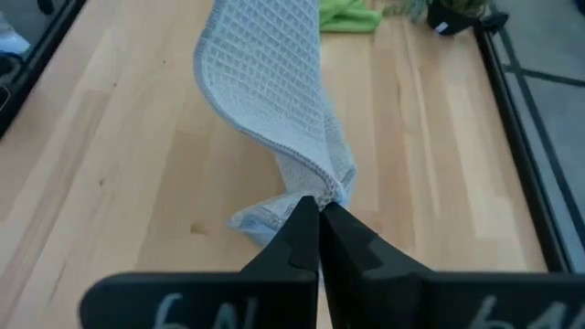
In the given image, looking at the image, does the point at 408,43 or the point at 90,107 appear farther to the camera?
the point at 408,43

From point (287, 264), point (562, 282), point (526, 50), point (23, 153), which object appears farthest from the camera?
point (526, 50)

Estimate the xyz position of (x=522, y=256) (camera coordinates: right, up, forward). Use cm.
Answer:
(31.5, -12.4, 40.1)

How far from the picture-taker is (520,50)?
7.085 feet

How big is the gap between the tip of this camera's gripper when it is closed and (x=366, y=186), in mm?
310

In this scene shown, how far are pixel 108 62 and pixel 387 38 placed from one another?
0.465 meters

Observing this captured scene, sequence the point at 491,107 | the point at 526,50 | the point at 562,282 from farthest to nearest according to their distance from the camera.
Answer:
the point at 526,50 > the point at 491,107 > the point at 562,282

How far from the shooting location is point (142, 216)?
335 mm

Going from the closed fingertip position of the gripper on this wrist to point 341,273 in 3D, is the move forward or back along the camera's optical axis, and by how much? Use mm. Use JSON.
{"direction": "back", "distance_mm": 31}

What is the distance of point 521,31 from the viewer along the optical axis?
226.9 cm

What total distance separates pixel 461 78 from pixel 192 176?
49.8 cm

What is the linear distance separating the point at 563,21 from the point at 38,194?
3487 mm

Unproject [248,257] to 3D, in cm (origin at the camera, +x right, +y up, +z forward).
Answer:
(-4.9, -10.4, 33.6)

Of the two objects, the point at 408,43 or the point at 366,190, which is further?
the point at 408,43

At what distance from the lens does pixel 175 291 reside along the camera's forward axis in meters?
0.036

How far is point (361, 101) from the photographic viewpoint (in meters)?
0.471

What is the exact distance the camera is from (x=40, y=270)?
295 millimetres

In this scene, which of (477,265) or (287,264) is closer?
(287,264)

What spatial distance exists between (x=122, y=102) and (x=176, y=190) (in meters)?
0.149

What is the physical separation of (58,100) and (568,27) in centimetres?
339.7

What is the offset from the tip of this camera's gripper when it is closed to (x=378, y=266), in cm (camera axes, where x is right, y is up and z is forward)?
(0.7, -0.2, -4.9)

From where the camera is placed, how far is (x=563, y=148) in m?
1.785

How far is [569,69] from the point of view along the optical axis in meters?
2.145

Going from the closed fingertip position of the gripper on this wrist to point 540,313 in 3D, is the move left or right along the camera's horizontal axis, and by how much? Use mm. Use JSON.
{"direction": "right", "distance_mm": 20}

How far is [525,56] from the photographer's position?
2136 mm

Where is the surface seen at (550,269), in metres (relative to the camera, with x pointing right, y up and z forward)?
(0.351, -0.141, 0.399)

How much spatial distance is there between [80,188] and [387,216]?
372 millimetres
